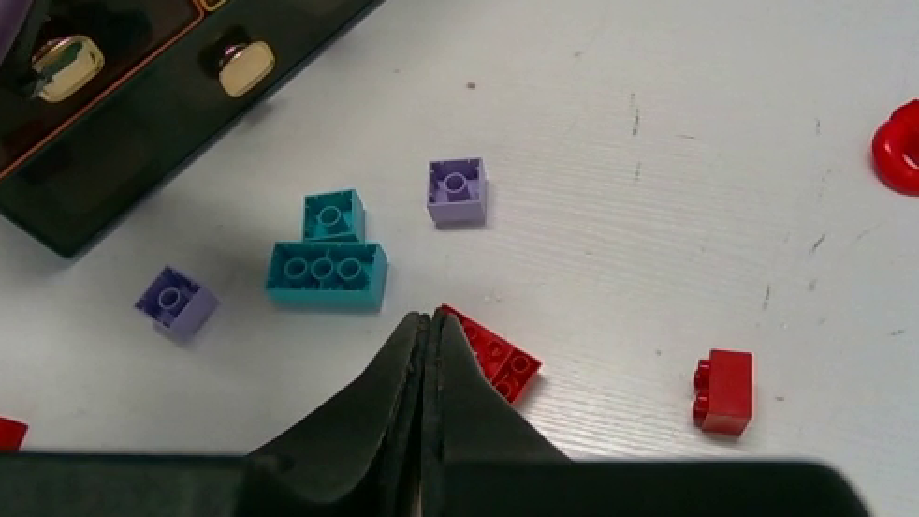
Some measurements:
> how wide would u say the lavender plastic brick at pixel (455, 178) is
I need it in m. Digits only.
0.035
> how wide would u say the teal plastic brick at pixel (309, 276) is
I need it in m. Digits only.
0.036
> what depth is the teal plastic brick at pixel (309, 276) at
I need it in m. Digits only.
0.422
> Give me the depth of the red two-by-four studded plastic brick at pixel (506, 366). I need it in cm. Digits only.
37.2
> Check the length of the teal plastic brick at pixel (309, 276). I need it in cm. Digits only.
6.9
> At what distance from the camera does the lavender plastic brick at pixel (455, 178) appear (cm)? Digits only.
43.3
